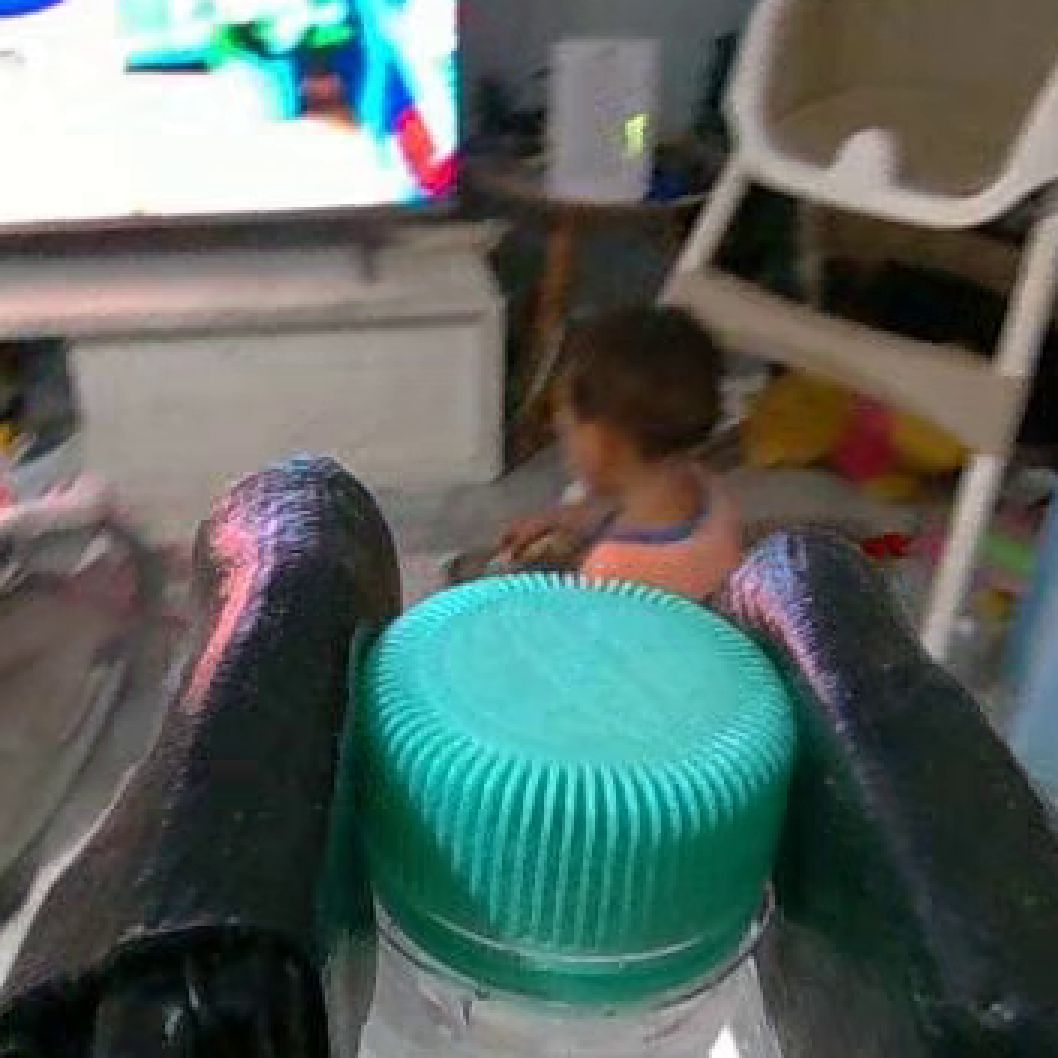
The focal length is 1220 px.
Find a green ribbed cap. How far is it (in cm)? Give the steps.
Position in the image: (581, 746)
Endpoints: (362, 765), (783, 816)
Size in pixels = sqrt((783 - 362)**2 + (816 - 765)**2) = 424 px
Physical size ~ 2.6 cm
Distance = focal length * physical size / size in pixels = 1220 * 2.6 / 424 = 7.5 cm
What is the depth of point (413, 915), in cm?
7.5
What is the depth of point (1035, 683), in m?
1.105
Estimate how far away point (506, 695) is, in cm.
7.5
